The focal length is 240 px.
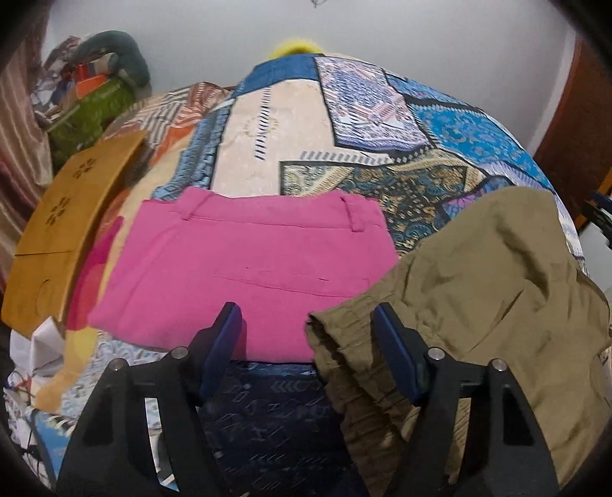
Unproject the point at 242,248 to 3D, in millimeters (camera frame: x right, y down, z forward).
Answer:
(-50, 1, 179)

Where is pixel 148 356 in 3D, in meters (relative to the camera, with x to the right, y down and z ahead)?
(-0.123, 0.085, 0.137)

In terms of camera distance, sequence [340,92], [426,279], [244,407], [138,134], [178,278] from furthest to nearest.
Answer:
[138,134] > [340,92] > [178,278] > [426,279] > [244,407]

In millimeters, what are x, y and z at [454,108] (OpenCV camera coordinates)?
(321, -303, 373)

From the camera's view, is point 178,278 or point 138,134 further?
point 138,134

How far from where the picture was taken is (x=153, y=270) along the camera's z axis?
15.6 cm

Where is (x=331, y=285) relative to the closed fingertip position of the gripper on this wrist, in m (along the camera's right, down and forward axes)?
(0.017, -0.008, 0.035)

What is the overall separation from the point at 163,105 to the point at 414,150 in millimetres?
739

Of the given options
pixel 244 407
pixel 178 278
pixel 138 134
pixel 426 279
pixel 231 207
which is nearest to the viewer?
pixel 244 407

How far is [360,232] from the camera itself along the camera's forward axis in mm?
200

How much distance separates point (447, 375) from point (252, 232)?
17.1 centimetres

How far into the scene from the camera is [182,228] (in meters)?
0.19

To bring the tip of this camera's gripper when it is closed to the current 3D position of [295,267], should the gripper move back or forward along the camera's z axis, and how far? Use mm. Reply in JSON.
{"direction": "forward", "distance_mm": 42}

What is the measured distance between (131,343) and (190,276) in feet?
0.24

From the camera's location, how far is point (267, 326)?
141 mm

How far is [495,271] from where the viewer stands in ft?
0.41

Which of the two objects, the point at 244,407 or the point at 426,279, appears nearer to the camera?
the point at 244,407

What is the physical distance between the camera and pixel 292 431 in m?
0.10

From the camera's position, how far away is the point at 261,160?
29.2cm

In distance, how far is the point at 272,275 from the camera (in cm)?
16.5

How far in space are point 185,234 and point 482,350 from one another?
0.23m

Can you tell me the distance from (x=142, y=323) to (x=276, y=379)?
0.328ft

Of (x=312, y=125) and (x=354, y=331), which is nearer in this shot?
(x=354, y=331)

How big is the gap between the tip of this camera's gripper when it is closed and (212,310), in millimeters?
62

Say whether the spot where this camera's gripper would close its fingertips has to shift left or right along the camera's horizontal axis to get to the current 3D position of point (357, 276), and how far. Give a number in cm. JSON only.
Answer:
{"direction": "right", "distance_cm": 3.8}

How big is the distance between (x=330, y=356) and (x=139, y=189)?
0.34 meters

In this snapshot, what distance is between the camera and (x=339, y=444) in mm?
94
